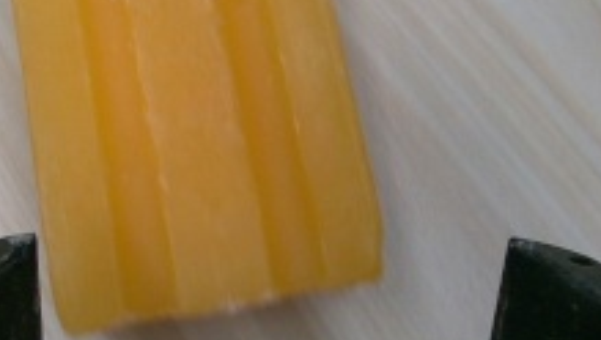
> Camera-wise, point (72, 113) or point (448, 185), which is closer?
Point (72, 113).
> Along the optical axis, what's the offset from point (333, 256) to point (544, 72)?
~4.6cm.
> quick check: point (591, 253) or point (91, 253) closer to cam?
Point (91, 253).
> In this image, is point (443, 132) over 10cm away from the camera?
Yep.
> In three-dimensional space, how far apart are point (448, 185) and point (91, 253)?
~9.6cm.
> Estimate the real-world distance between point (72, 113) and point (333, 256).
~6.6cm.
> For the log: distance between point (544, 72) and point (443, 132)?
~3.4cm.
